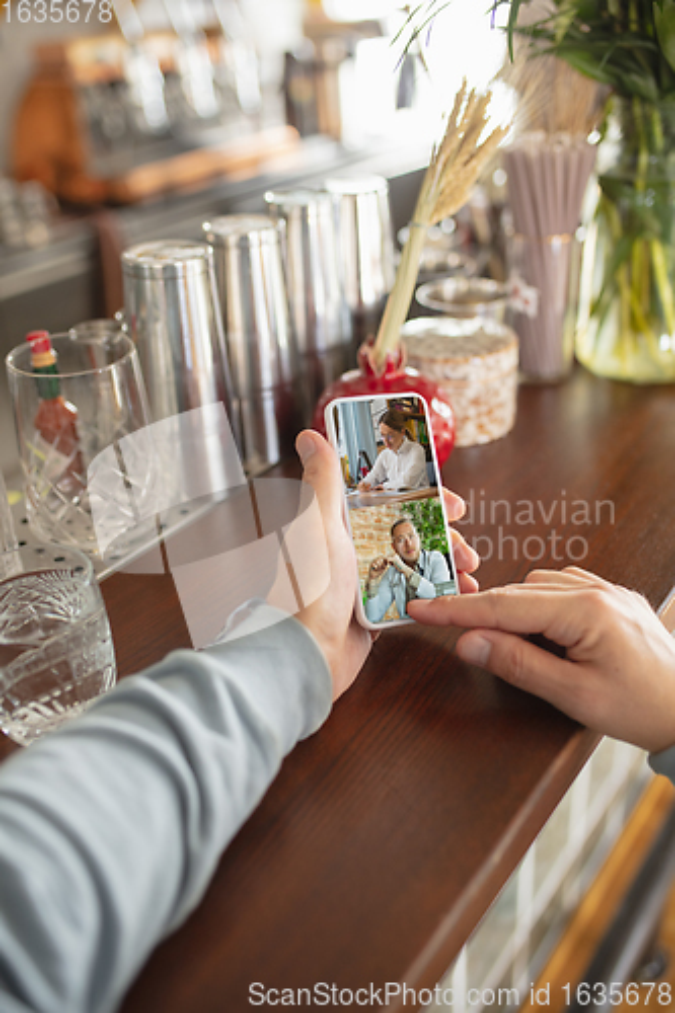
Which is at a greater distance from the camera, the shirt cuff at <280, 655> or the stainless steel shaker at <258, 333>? Of the shirt cuff at <280, 655> and the stainless steel shaker at <258, 333>, the more distant from the viewpoint is the stainless steel shaker.
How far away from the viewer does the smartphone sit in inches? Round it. Looking through the camera, the smartphone is about 30 inches away.
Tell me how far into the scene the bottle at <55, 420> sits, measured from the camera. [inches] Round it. The z-distance from the camera to the bottle at <55, 420> is 33 inches.
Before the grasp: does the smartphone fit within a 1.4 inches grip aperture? no
